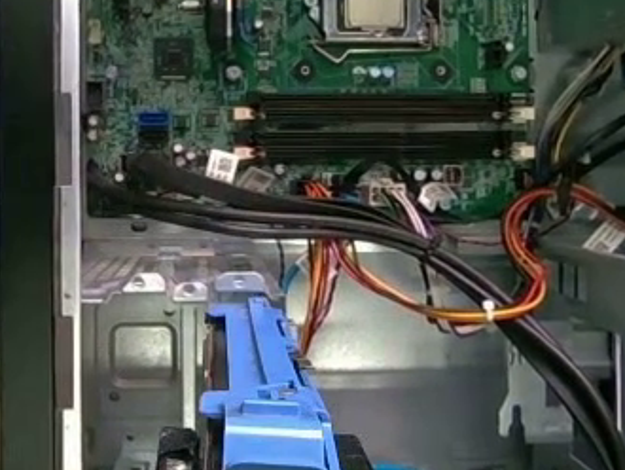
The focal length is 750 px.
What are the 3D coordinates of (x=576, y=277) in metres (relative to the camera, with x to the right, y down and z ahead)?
(0.125, 0.019, 0.380)

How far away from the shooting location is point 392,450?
0.443m

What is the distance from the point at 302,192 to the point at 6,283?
0.589 ft

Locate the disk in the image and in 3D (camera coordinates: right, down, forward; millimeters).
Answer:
[266, 451], at (-8, 36, 128)

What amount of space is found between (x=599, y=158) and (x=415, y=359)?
0.498 feet

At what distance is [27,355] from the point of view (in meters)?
0.242

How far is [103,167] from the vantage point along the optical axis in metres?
0.390

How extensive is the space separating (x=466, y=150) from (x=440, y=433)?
0.161 metres

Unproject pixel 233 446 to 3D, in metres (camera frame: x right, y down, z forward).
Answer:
(-0.014, 0.036, 0.129)

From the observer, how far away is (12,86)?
0.234 meters

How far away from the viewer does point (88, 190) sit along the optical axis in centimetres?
38.5

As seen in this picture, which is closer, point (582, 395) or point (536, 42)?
point (582, 395)

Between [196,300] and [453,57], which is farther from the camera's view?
[453,57]

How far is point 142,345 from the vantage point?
0.415 meters

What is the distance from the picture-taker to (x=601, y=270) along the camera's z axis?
1.180 feet

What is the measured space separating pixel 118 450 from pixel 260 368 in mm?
266

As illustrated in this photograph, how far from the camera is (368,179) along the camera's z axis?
1.296ft

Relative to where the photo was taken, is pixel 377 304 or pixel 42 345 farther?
pixel 377 304
